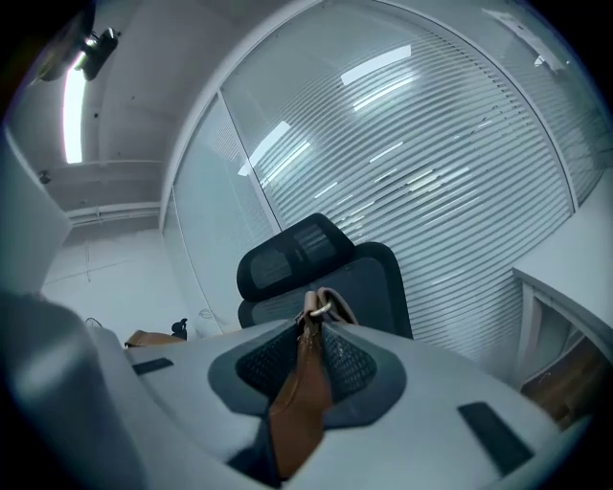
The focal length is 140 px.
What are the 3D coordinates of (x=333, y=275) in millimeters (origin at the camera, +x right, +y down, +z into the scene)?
(73, 86, 407)

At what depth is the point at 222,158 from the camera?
0.688 meters

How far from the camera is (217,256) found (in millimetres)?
845

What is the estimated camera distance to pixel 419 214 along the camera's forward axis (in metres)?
0.332

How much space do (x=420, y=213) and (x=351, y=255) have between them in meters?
0.224

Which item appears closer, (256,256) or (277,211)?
(256,256)

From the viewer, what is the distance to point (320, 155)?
0.435 meters

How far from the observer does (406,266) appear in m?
0.364

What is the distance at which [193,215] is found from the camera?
0.965m

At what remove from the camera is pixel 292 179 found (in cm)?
49.6

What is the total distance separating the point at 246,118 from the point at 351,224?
0.749 meters

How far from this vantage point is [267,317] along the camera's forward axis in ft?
1.451

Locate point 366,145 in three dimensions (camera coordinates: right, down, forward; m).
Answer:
(0.173, -0.297, 0.364)

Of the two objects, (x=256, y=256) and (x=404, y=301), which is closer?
(x=404, y=301)

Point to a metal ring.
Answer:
[318,308]

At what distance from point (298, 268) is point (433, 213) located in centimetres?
41.0

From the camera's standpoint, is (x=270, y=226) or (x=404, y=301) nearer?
(x=404, y=301)

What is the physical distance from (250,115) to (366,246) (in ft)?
2.668
